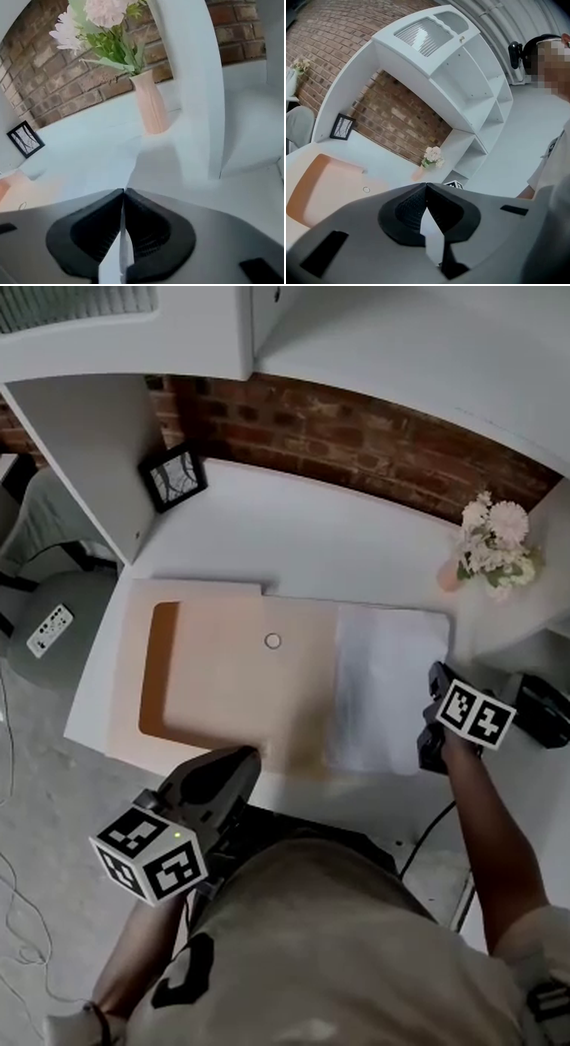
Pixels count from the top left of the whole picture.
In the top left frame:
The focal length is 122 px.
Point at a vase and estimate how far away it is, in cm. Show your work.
Pixel: (151, 101)
Opposite edges: (137, 106), (162, 99)
Apparent size = sqrt((162 - 137)^2 + (106 - 99)^2) = 26 px
Real size: about 5.1 cm
Depth = focal length * real size / apparent size = 122 * 5.1 / 26 = 23.9 cm
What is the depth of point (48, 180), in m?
0.269
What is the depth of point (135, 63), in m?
0.191
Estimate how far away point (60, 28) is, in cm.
12.0
